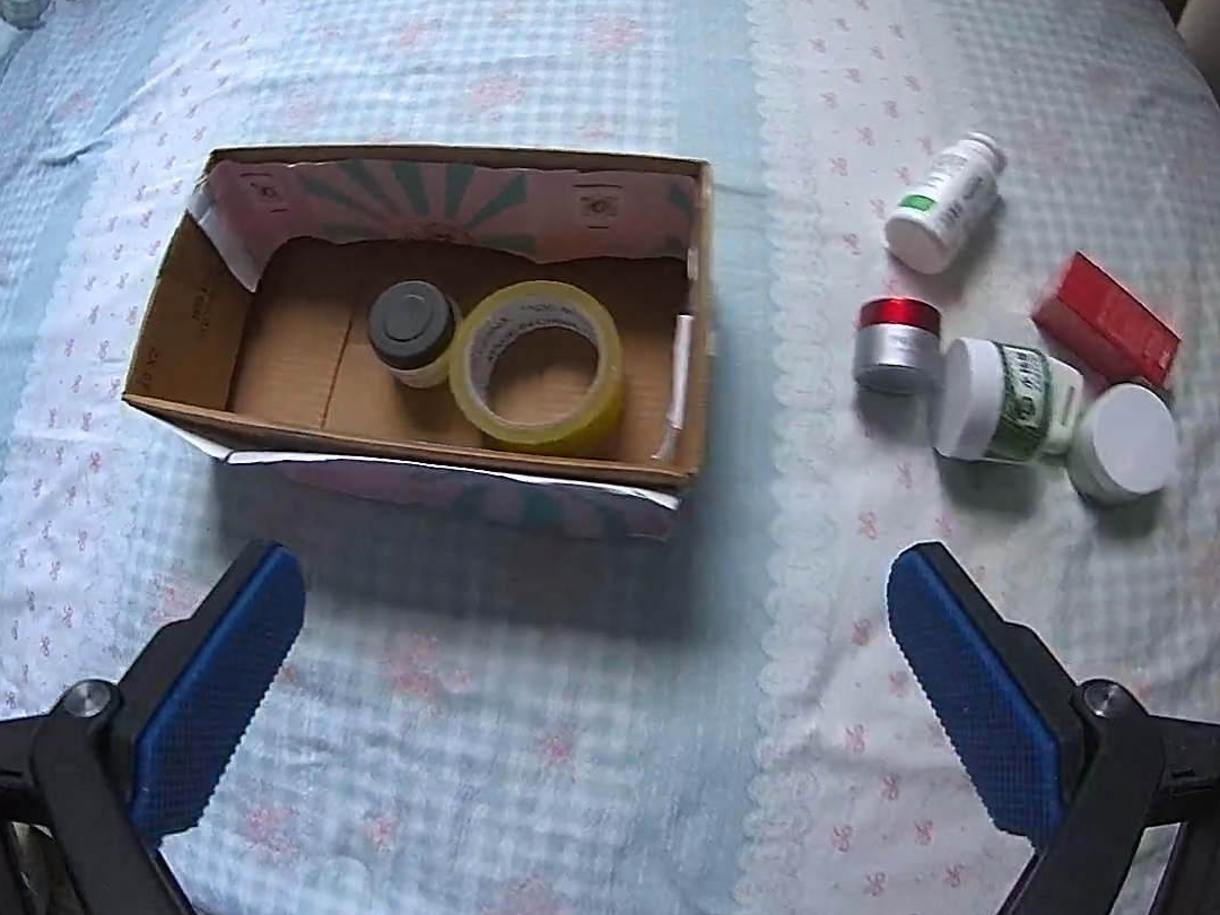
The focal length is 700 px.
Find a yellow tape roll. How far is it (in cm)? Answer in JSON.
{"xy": [517, 311], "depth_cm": 39.4}
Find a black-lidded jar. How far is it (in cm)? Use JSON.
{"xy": [410, 316], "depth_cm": 37.7}
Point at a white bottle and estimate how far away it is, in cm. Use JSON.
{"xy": [938, 214], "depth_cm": 37.2}
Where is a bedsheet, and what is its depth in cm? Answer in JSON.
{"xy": [630, 791], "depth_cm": 30.7}
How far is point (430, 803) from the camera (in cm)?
31.3
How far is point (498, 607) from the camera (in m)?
0.357
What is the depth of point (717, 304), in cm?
41.6
